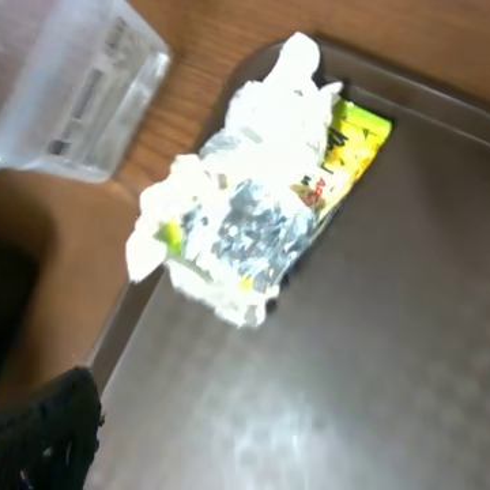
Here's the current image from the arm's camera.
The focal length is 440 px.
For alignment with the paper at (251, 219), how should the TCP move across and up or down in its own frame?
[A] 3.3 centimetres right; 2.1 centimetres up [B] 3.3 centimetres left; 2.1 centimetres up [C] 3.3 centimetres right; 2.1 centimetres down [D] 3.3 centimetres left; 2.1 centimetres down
D

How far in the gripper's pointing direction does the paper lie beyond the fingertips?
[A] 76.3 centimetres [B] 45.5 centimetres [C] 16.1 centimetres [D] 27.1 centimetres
C

